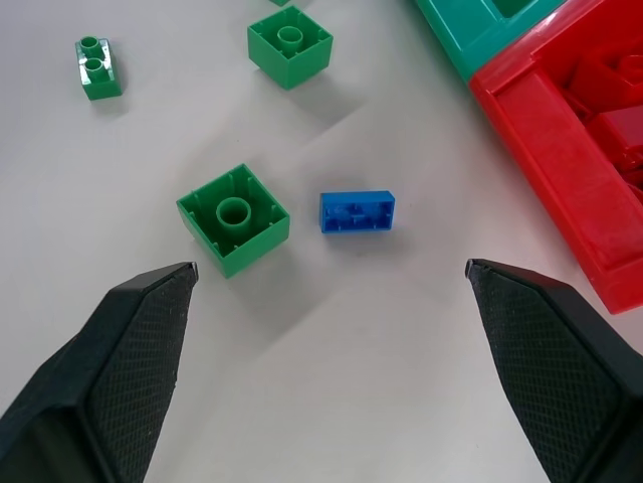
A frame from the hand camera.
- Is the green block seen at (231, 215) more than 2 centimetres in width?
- yes
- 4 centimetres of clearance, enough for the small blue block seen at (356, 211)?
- yes
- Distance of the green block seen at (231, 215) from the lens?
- 16.7 centimetres
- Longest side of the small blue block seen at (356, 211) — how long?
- 3.2 centimetres
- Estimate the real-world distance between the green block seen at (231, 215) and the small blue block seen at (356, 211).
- 5.4 centimetres
